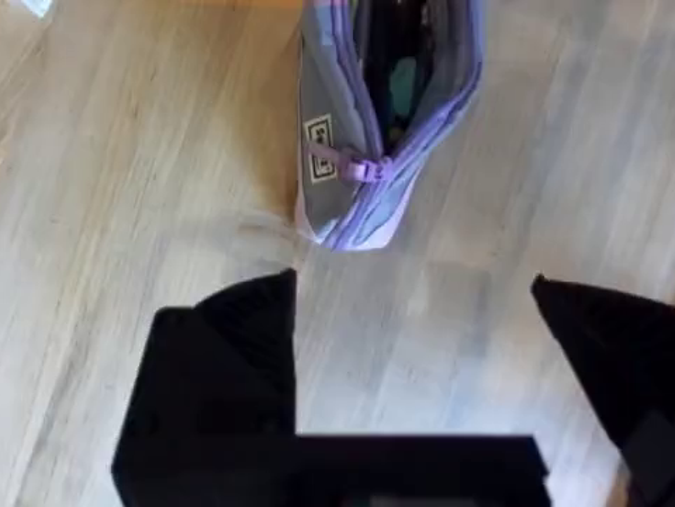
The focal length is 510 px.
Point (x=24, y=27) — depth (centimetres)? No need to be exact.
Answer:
about 37 centimetres
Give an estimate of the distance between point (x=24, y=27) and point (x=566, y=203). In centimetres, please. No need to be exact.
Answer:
about 43 centimetres
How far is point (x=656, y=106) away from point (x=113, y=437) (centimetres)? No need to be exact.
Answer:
about 47 centimetres
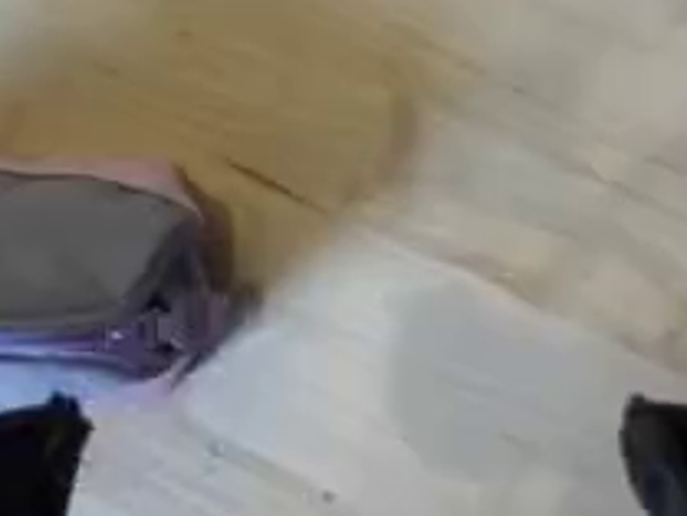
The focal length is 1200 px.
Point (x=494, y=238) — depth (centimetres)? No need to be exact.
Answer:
about 41 centimetres
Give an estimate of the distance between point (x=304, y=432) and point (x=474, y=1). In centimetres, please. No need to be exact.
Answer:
about 16 centimetres
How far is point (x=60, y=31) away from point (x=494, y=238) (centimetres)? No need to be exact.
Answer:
about 18 centimetres
